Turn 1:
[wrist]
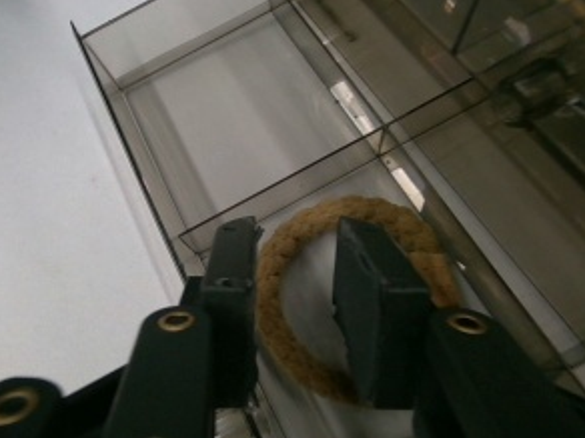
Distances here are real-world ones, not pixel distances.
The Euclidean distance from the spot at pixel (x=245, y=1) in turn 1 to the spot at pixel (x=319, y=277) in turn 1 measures 12 cm.
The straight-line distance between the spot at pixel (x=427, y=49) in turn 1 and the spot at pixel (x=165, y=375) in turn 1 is 14 cm.
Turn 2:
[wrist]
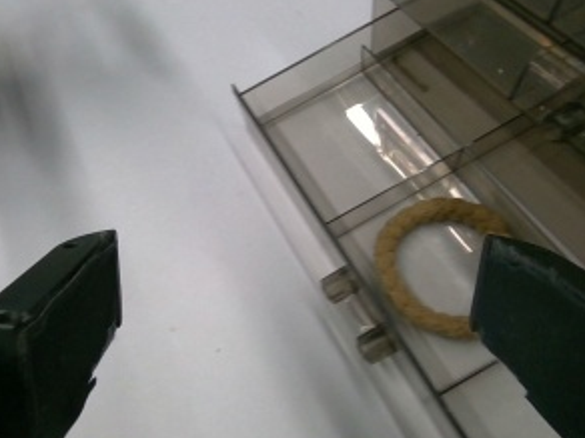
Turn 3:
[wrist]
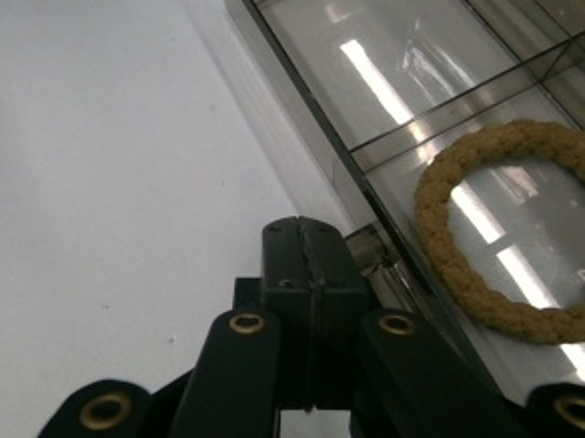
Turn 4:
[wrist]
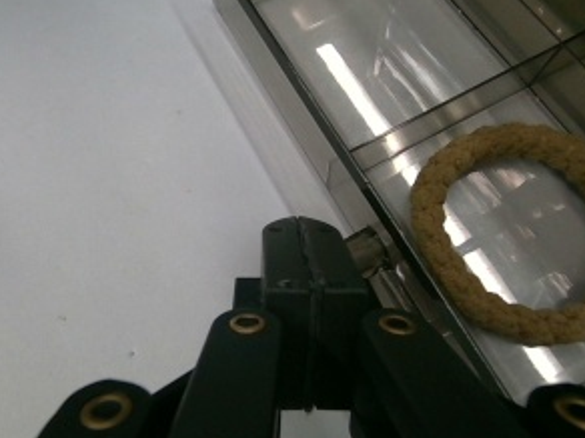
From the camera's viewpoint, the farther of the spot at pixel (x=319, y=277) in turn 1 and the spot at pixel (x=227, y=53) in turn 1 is the spot at pixel (x=227, y=53) in turn 1.
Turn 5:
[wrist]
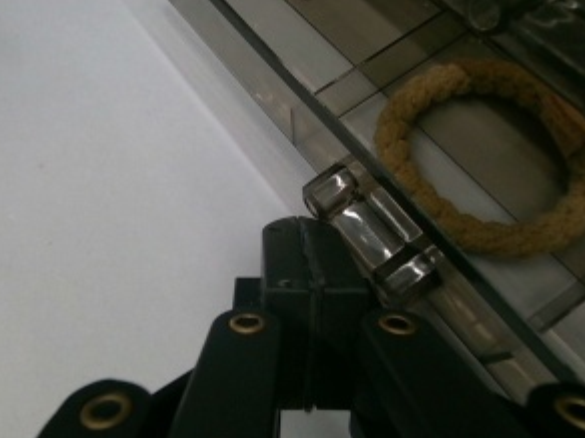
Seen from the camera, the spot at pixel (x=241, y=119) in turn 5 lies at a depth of 13 cm.
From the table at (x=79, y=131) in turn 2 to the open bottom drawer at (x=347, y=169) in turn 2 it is 16 cm.
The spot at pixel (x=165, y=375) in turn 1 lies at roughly 6 cm from the camera.
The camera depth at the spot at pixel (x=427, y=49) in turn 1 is 15 cm.
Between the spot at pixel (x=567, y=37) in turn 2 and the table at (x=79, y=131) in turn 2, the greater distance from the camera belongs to the table at (x=79, y=131) in turn 2.
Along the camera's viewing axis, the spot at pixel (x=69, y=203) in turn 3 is 13 cm out.
